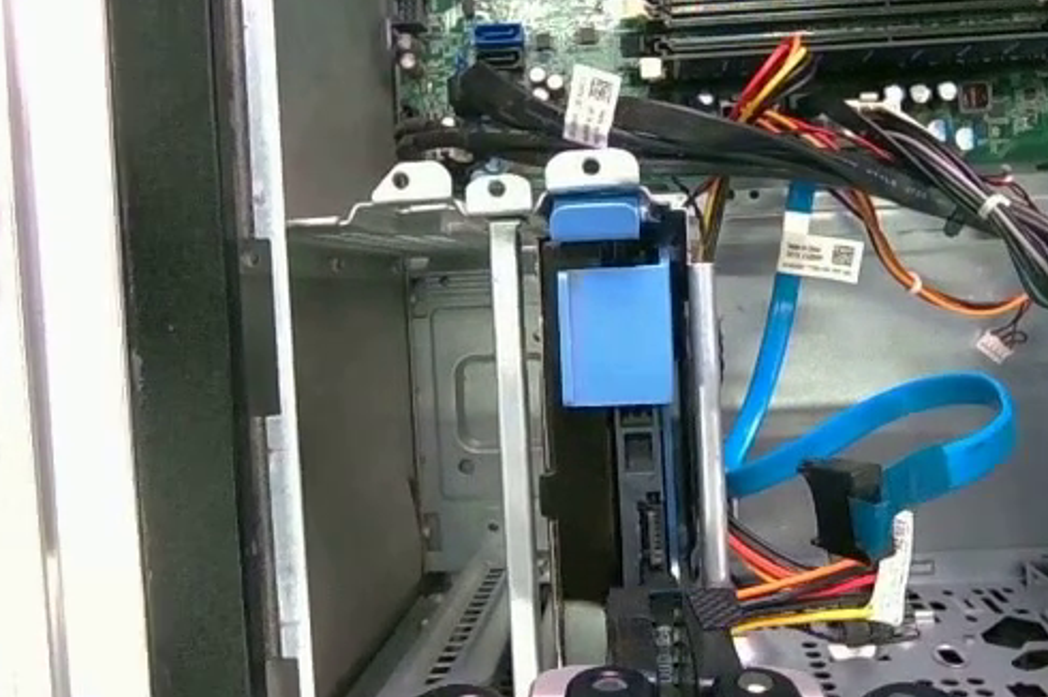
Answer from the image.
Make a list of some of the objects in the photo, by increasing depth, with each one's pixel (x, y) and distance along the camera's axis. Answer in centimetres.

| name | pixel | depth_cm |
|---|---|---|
| blue plastic latch | [606, 217] | 15.5 |
| blue plastic latch | [614, 323] | 16.0 |
| blue plastic latch | [927, 473] | 17.9 |
| orange wire | [764, 567] | 21.3 |
| black cable bundle | [681, 140] | 22.6 |

